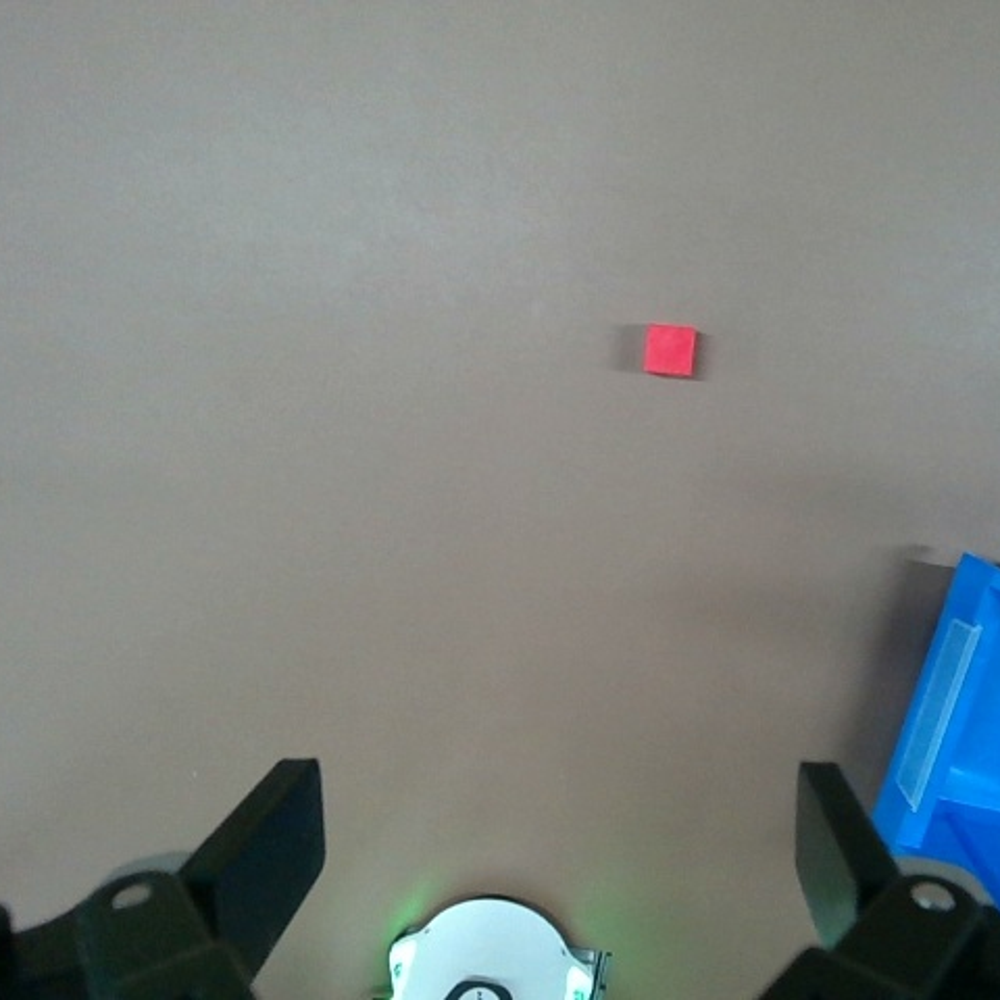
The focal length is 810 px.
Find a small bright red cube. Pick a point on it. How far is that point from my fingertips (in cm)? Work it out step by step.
Where the fingertips would meet: pixel (562, 814), depth ≈ 16.4 cm
Small bright red cube: pixel (669, 344), depth ≈ 60.4 cm
Forward = object depth − fingertip depth = 60.4 − 16.4 = 44.0 cm
Right of the fingertips ≈ 5.3 cm
Down from the fingertips ≈ -18.5 cm
Total distance = √(forward² + right² + down²) = √(44.0² + 5.3² + (-18.5)²) = 48.0 cm
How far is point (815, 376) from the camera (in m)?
0.623
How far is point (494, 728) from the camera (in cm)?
69.2
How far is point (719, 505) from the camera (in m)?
0.646
